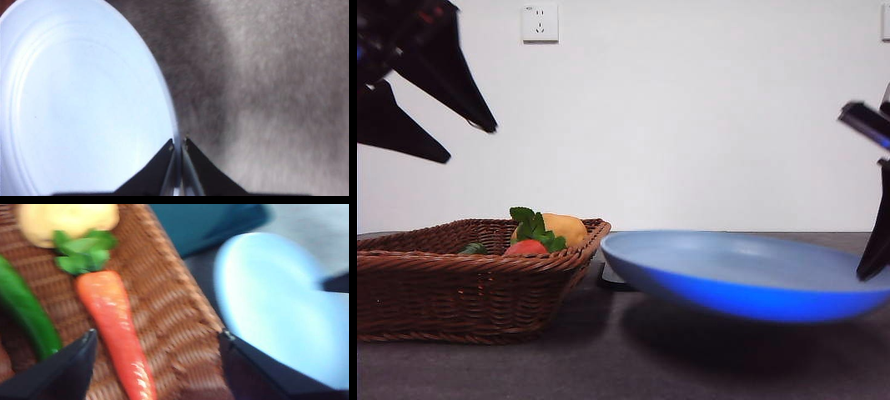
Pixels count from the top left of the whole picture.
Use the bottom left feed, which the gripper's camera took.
- What's the horizontal offset of the carrot at pixel column 116, row 334 from the tool tip in this view (meters)?
= left 0.036
- Tell me the end-effector-frame translation to the potato at pixel column 69, row 206. Report lengths in meters.
= left 0.077, up 0.050, forward 0.135
- The green pepper at pixel column 15, row 297 — how far ahead of the fingertips along the approach axis (meters)? Digits only.
= 0.087
- How far forward of the tool tip is the basket at pixel column 166, row 301, along the tool axis (meters)? Digits only.
= 0.134
- Along the approach vector, what's the offset from the TCP to the carrot at pixel column 116, row 334 (meters)? Digits only.
= 0.091
- Sideways adjustment for the green pepper at pixel column 15, row 297 (meters)?
= left 0.114
